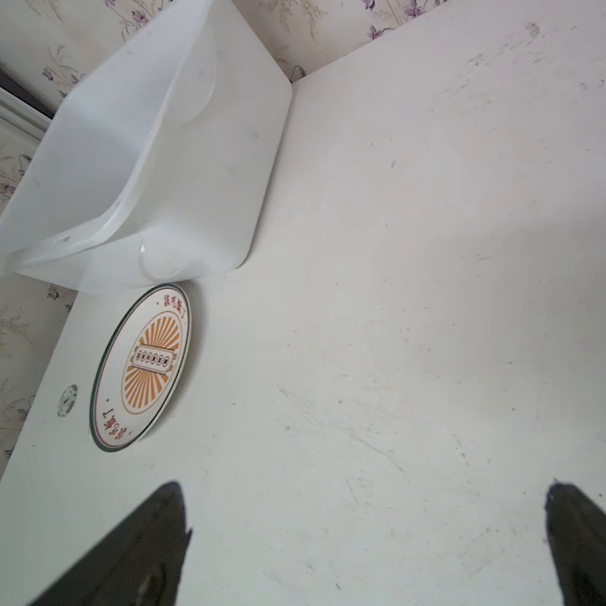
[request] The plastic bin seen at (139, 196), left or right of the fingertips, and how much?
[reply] Left 17.6cm
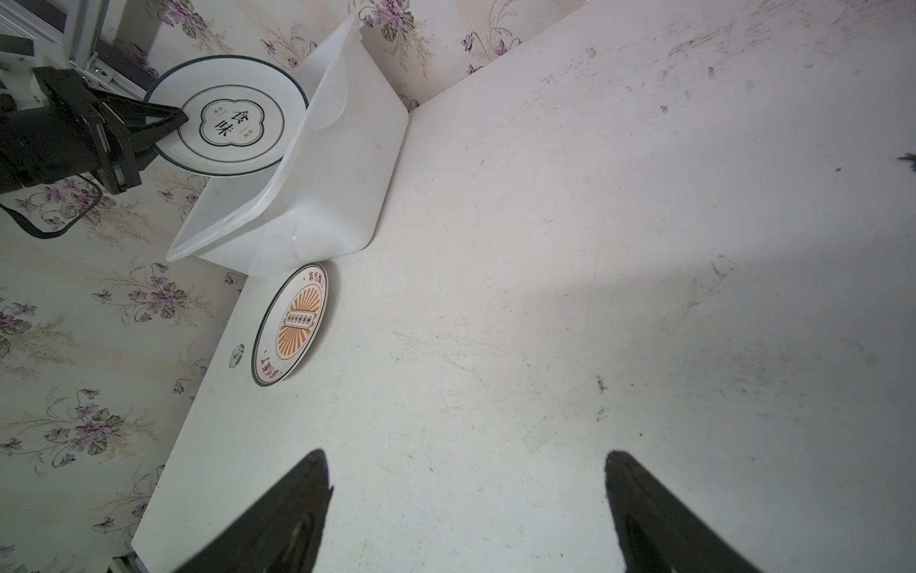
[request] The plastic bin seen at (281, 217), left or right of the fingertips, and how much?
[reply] Left 21.4cm
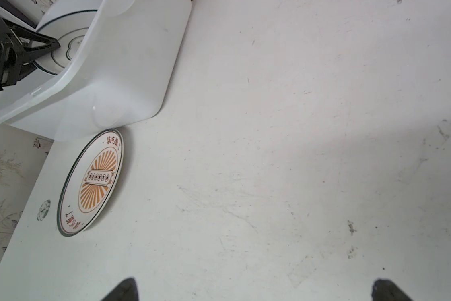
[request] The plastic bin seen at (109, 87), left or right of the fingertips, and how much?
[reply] Left 19.9cm
